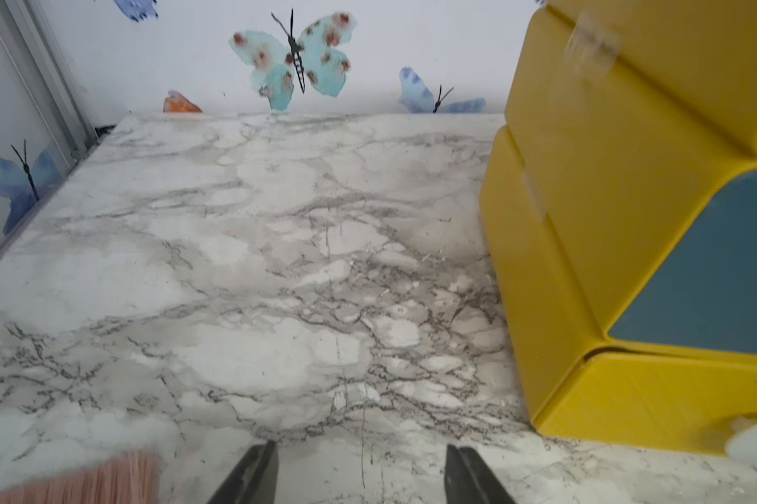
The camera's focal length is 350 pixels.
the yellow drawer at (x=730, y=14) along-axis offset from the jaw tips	52 mm.
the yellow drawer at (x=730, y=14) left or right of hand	Right.
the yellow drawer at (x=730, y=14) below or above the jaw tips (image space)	Above.
